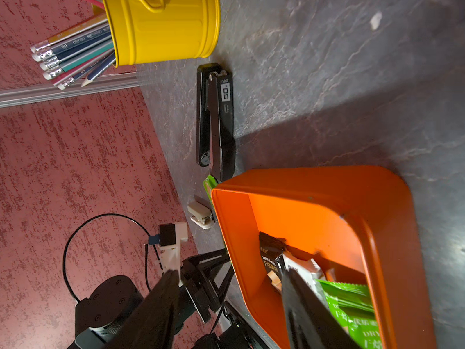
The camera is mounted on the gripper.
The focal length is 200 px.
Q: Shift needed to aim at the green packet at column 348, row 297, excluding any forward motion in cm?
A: Right 10.6 cm / down 8.3 cm
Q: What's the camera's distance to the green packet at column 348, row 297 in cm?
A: 17.3 cm
